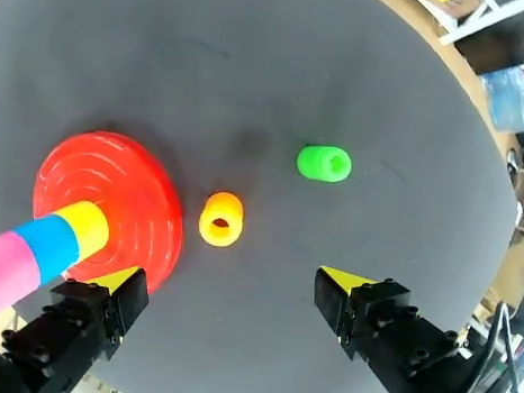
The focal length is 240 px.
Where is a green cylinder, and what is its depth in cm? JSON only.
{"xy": [327, 164], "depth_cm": 14.8}
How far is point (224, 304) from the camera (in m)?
0.219
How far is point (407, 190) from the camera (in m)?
0.204
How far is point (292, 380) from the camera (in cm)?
23.7
